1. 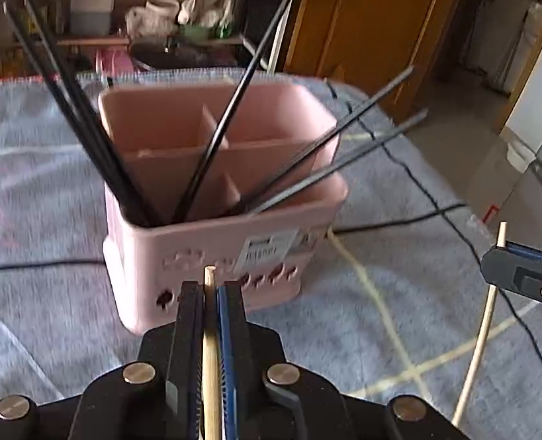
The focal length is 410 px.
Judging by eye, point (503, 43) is 313.1 centimetres from the camera.
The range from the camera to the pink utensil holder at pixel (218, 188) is 25.8 centimetres.
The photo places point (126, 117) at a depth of 24.0 centimetres.
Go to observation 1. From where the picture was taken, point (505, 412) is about 29.0 centimetres away.
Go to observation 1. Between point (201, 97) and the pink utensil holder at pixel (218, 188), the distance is 6.5 centimetres.
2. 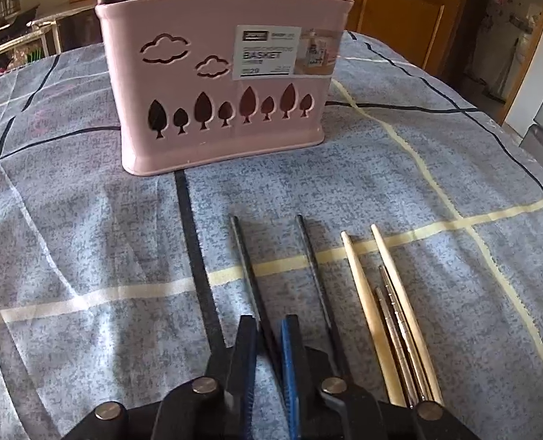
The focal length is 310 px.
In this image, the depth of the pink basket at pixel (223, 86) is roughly 16.9 centimetres.
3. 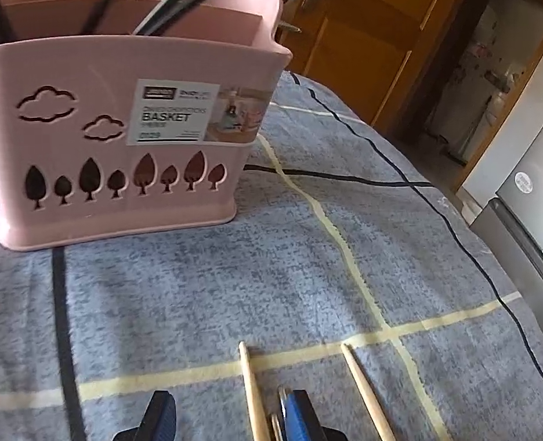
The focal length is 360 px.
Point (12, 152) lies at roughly 12.6 centimetres from the camera.
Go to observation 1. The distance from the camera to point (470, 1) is 263.1 centimetres.
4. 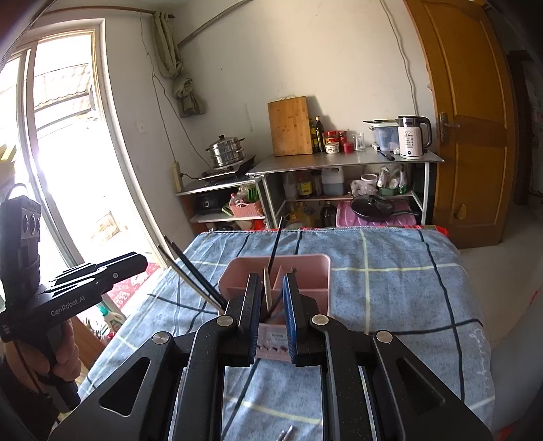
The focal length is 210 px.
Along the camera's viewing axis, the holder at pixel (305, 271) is 29.0 centimetres out.
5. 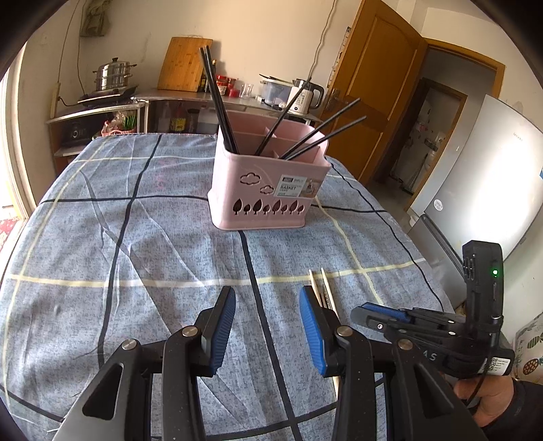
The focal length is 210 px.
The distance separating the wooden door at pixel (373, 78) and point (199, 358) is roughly 178.6 centimetres.
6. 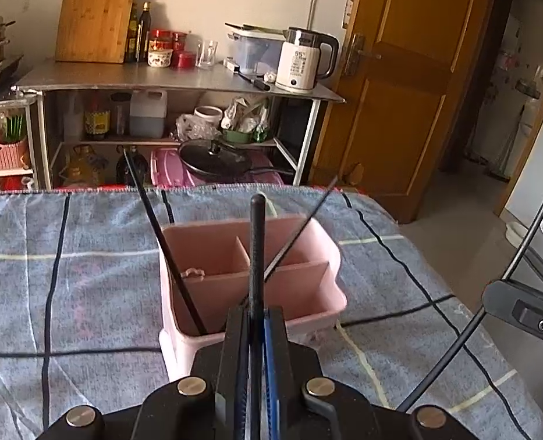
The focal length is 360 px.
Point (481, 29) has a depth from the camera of 143.2 centimetres.
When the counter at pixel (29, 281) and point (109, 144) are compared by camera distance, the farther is point (109, 144).
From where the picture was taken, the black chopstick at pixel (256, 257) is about 12.0 centimetres away.
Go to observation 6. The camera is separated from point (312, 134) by 142.8 centimetres.
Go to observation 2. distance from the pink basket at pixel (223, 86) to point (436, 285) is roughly 16.2 centimetres
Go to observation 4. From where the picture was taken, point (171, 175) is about 146.3 centimetres away.
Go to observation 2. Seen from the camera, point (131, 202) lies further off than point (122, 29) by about 4.5 centimetres.
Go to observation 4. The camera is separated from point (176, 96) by 139.7 centimetres.
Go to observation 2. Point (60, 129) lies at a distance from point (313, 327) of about 24.8 centimetres.
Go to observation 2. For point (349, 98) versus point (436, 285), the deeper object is point (349, 98).
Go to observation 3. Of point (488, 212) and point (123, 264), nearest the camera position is point (123, 264).
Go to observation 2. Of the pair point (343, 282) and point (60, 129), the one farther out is point (60, 129).
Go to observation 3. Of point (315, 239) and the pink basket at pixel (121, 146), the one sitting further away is point (315, 239).
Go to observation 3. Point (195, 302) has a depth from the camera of 16.4 centimetres.
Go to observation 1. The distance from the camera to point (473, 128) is 257.4 centimetres.
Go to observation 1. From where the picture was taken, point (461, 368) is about 31.4 centimetres away.
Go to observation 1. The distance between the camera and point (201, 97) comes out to 26.4 centimetres.
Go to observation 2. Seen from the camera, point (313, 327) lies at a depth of 12.8 centimetres.
